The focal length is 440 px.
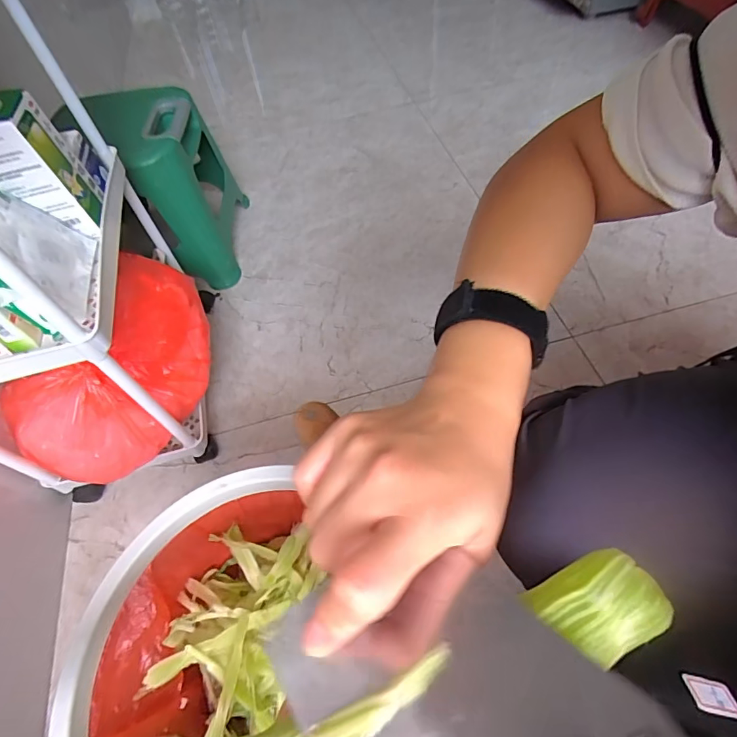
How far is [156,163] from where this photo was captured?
633 mm

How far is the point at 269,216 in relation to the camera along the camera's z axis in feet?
3.267

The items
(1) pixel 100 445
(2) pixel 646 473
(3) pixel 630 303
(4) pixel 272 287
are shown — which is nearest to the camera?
(2) pixel 646 473

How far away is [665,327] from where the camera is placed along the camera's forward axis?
0.700m

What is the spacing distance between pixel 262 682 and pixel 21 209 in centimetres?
48.1

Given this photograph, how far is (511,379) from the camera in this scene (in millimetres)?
220

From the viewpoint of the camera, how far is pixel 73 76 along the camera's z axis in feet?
6.310

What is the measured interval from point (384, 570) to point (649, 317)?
730 mm

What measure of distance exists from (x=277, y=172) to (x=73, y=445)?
794mm

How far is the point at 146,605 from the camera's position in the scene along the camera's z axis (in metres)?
0.324

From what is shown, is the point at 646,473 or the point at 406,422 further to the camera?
the point at 646,473

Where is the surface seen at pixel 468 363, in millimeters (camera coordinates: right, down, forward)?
(51, -3, 223)

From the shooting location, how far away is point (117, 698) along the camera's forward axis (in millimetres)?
306

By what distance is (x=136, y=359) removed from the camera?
49.9 centimetres

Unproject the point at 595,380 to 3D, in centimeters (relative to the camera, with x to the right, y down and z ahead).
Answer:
(34.0, 1.7, 66.6)

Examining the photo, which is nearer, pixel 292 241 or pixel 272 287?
pixel 272 287

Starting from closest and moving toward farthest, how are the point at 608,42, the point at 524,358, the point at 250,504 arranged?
the point at 524,358 < the point at 250,504 < the point at 608,42

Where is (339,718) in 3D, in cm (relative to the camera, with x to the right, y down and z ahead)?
(-1.0, 11.5, 15.2)

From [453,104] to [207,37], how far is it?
1.756m

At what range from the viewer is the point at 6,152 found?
401 millimetres

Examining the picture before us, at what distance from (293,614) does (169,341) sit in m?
0.422

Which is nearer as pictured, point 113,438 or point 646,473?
point 646,473

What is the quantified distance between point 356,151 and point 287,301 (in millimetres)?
542
